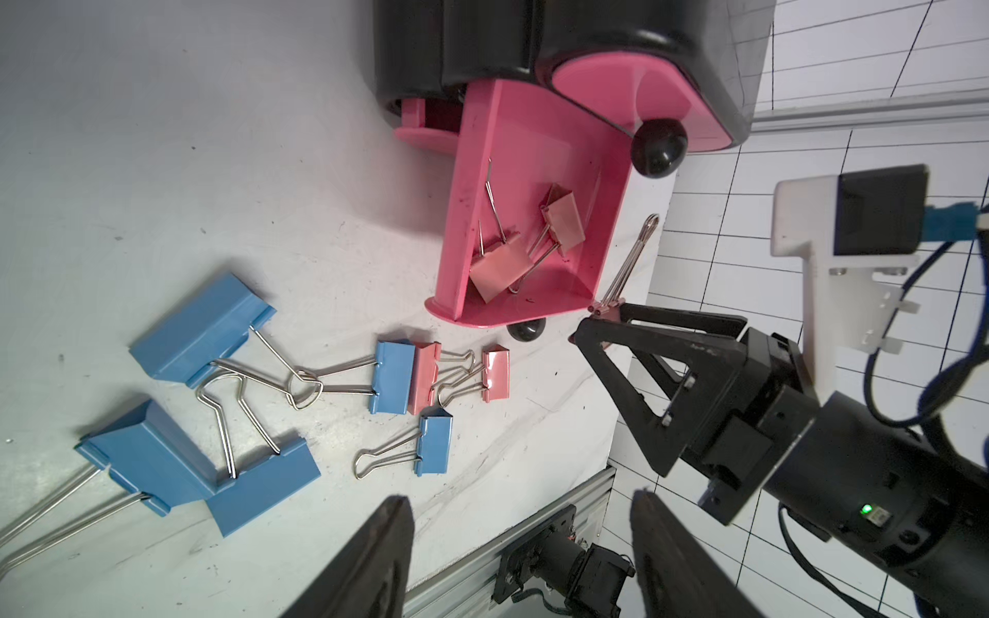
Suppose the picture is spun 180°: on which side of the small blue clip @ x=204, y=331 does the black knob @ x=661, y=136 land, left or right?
left

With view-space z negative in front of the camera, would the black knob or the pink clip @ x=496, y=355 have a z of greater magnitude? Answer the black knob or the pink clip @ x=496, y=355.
the pink clip

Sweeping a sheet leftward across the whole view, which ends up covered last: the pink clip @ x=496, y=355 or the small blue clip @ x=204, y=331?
the small blue clip

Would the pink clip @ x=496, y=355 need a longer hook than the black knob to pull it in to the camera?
yes

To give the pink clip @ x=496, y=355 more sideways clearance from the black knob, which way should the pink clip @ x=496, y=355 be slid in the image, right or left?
left

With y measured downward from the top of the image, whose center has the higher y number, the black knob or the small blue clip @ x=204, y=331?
the small blue clip

